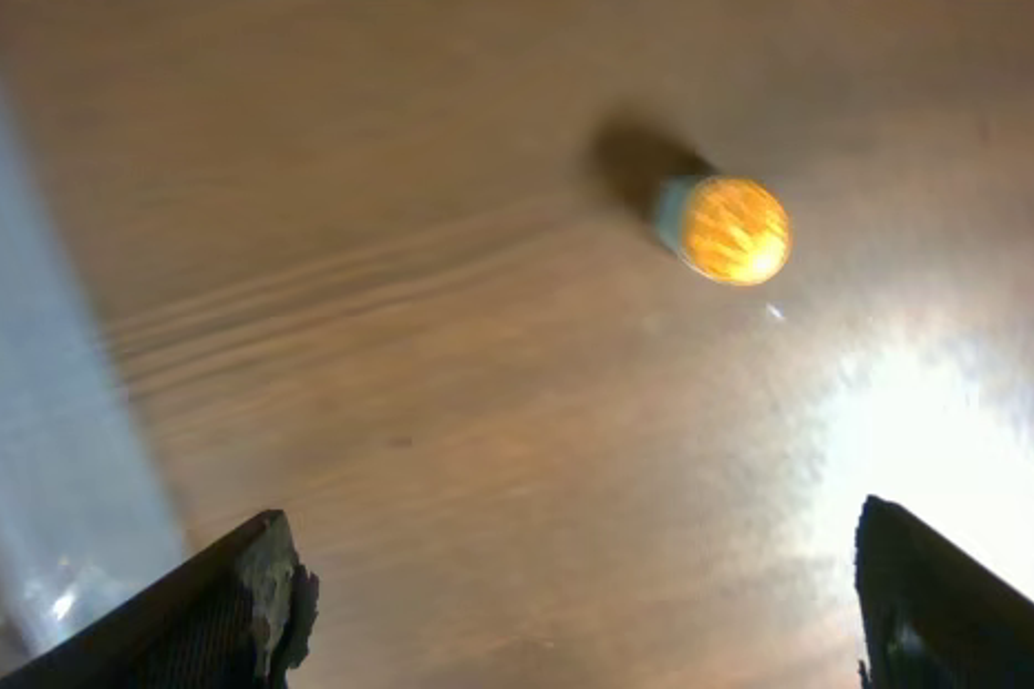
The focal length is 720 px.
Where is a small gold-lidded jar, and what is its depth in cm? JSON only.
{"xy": [722, 220], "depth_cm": 26.8}
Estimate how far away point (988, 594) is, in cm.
6.8
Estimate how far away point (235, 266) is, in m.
0.315
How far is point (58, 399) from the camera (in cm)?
32.3
